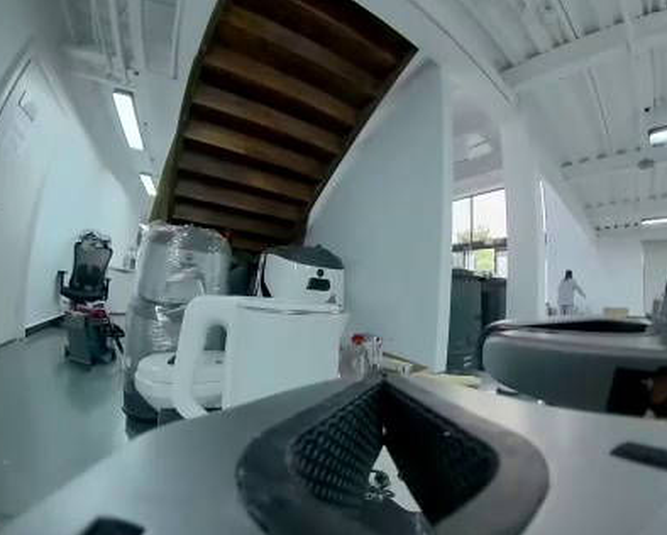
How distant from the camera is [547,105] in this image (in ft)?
5.25

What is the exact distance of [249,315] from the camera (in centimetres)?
28.8

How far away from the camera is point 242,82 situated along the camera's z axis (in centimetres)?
149.5

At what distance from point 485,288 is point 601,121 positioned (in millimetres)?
2190

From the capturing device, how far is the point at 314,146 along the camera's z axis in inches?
78.54

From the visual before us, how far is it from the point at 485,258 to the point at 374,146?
3.33m

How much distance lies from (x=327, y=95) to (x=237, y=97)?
65.7 cm

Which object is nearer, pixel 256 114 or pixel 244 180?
pixel 256 114

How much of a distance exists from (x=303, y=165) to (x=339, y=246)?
30.34 inches

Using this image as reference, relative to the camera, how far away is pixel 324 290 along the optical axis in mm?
1700

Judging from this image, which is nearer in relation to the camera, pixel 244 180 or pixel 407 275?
pixel 407 275

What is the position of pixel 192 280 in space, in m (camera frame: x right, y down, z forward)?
(-0.789, 0.079, 1.385)

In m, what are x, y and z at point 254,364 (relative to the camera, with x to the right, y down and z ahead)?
(-0.092, 0.112, 0.290)

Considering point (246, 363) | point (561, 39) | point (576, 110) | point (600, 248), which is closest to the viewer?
point (246, 363)

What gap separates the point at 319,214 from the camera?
2.59 meters

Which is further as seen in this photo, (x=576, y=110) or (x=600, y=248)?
(x=600, y=248)

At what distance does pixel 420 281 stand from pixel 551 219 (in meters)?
5.16

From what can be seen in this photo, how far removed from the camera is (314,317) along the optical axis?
30.4cm

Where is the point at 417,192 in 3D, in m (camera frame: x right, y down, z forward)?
(0.497, -0.454, 1.432)

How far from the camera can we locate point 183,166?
188.7cm

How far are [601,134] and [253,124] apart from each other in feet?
11.49

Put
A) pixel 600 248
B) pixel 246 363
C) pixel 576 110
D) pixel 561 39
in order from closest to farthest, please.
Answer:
1. pixel 246 363
2. pixel 561 39
3. pixel 576 110
4. pixel 600 248

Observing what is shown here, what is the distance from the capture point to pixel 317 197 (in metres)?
2.38
